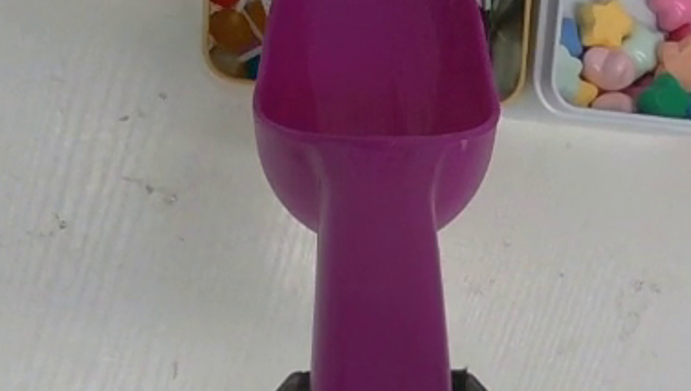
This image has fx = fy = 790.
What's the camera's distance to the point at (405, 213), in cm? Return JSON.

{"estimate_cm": 14.5}

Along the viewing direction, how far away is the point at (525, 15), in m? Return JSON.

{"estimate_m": 0.292}

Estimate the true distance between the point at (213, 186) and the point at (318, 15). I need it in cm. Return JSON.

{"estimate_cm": 13.6}

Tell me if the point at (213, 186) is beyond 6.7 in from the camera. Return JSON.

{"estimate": true}

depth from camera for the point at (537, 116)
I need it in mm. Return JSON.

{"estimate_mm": 313}

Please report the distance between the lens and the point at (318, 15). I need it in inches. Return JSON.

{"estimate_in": 7.9}

